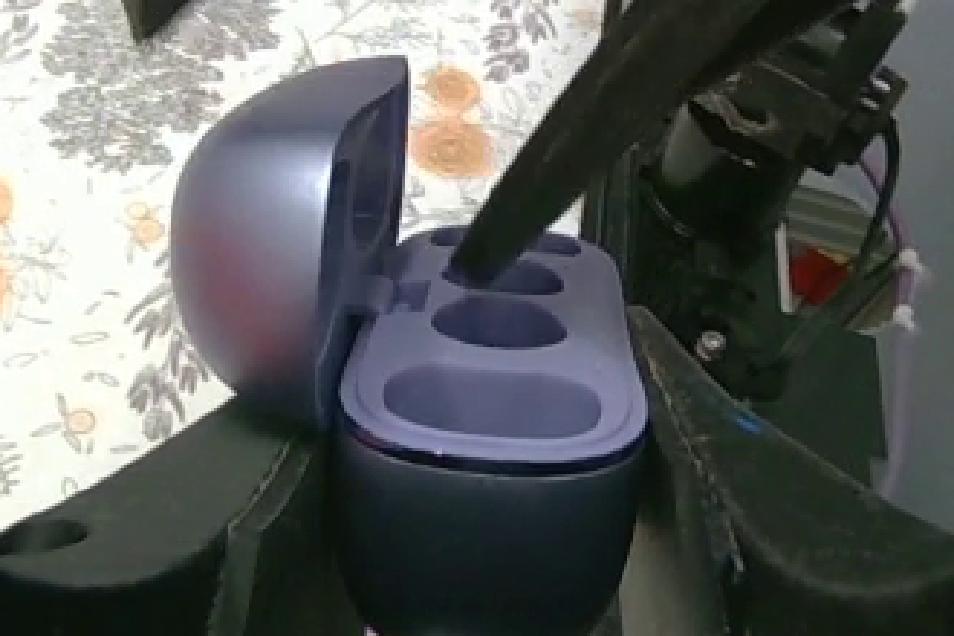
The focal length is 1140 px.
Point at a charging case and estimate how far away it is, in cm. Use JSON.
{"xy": [481, 409], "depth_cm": 10.1}
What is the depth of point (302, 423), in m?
0.098
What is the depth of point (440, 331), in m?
0.113
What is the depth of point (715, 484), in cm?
8.6
